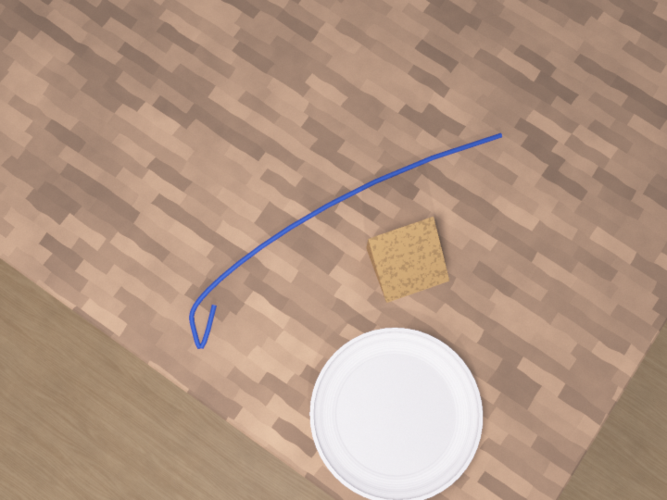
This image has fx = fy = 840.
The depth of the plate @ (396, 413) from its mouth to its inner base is 1.0cm.
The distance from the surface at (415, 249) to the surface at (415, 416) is 14.7cm.
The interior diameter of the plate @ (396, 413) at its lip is 14.4cm.
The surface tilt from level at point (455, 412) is 8°.
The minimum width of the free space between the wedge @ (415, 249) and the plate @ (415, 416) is 2.7cm.
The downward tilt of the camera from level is 77°.
